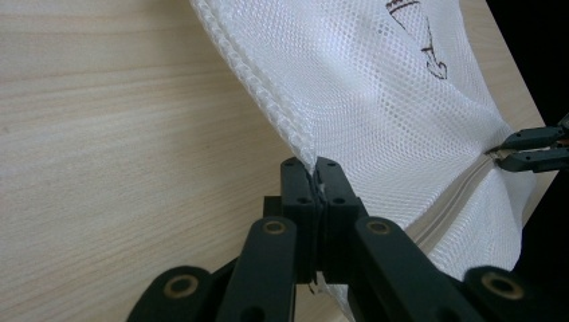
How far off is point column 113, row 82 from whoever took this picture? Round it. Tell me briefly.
Point column 113, row 82 has a depth from the camera of 13 cm.
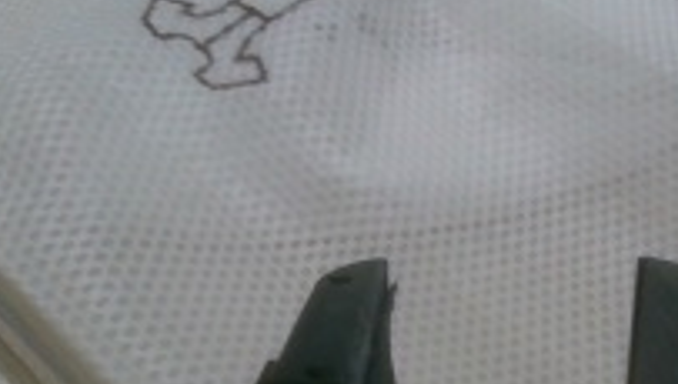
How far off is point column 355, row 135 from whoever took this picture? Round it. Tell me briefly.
Point column 355, row 135 has a depth from the camera of 23 cm.
